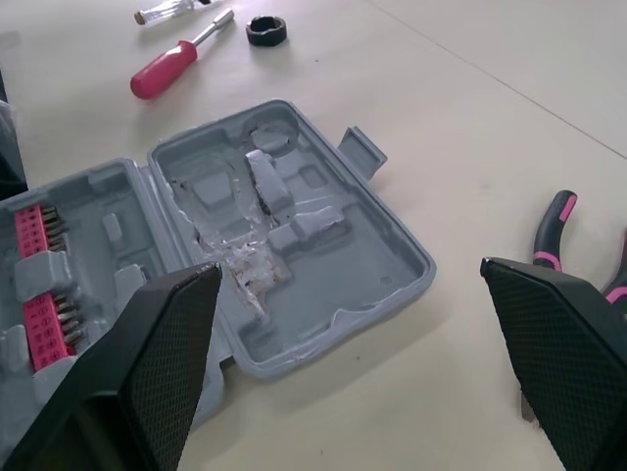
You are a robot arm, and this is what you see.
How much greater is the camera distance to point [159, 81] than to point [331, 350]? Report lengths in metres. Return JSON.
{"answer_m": 0.143}
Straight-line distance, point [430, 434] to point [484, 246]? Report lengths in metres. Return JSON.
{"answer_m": 0.123}
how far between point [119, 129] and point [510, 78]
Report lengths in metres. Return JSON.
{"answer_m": 0.372}
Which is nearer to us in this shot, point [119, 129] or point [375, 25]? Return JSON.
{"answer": "point [119, 129]"}
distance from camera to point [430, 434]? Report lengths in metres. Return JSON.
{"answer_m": 0.186}
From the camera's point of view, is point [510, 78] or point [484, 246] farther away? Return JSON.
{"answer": "point [510, 78]"}
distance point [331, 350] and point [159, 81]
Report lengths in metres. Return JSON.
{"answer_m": 0.295}
